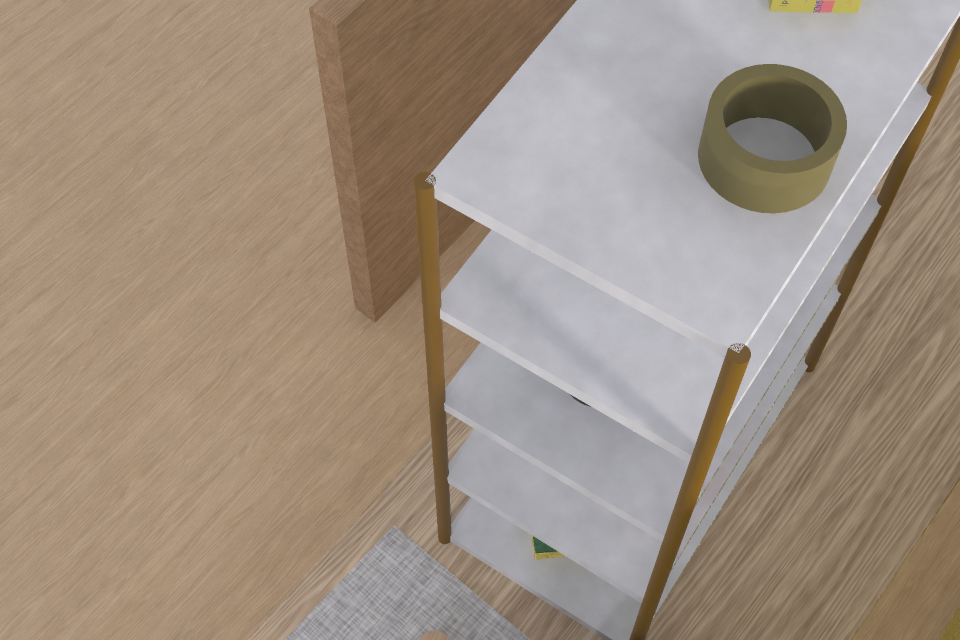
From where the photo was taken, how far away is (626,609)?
5.041ft

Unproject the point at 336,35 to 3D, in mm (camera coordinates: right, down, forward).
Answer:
(-217, -430, 2021)

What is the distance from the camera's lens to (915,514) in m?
1.612

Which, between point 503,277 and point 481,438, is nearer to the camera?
point 503,277

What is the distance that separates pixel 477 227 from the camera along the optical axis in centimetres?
289.7

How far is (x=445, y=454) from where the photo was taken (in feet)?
4.504

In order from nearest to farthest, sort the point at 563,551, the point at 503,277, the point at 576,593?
the point at 503,277 → the point at 563,551 → the point at 576,593

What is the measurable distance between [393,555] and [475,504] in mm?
114

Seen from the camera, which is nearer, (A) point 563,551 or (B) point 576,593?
(A) point 563,551

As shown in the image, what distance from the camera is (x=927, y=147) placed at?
1888 mm

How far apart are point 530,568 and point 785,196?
29.26 inches

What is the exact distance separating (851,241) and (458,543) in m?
0.573

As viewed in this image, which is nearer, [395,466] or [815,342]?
[815,342]

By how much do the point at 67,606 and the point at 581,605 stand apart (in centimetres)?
129.9

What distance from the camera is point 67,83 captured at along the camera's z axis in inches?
121.82

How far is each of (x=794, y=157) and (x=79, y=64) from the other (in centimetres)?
248.4

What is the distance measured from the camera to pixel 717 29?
1.043 meters

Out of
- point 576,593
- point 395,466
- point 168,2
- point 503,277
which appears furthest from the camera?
point 168,2

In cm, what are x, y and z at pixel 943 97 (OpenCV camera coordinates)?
(66.9, -32.1, 193.3)

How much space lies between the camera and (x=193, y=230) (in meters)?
2.891

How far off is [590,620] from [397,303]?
1.360 metres

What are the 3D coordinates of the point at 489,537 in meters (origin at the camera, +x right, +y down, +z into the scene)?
(0.011, 0.257, 1.580)

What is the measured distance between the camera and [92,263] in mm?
2849
